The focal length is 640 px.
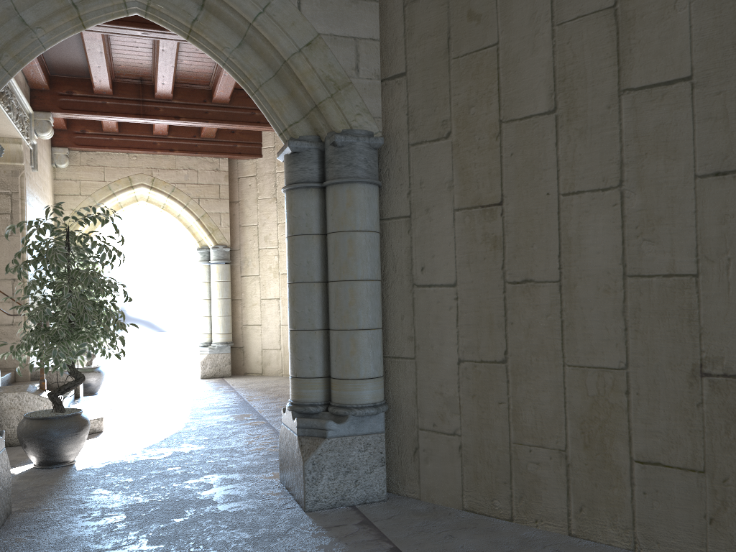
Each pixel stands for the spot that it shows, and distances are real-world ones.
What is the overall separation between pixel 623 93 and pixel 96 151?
7195 mm

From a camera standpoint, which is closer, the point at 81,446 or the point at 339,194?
the point at 339,194

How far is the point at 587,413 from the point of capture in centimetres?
247

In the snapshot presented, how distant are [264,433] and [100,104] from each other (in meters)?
4.02

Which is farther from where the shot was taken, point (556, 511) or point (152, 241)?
point (152, 241)

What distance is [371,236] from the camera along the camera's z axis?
3023 millimetres

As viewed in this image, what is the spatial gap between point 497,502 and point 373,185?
155 cm

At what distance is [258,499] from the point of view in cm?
311

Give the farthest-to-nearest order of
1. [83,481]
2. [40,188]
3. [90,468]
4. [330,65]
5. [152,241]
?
[152,241]
[40,188]
[90,468]
[83,481]
[330,65]

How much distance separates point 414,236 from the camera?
119 inches

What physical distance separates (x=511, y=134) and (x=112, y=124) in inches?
248

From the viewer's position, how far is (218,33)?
2.97m

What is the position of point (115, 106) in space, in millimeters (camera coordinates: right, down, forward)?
(-2609, -2061, 6574)

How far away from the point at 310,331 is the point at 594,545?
5.04 feet

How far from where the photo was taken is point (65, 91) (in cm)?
641

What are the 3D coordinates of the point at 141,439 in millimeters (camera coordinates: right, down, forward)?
(-1640, 971, 4618)

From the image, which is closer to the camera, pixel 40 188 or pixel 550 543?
pixel 550 543

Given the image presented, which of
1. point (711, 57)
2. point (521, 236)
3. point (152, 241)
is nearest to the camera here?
point (711, 57)

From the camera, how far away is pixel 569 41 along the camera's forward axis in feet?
8.18

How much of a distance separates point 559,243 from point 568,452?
83cm

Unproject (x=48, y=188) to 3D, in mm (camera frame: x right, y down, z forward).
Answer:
(-3706, -1357, 7387)

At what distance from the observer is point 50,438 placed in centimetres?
375

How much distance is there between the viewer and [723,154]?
2.14 meters
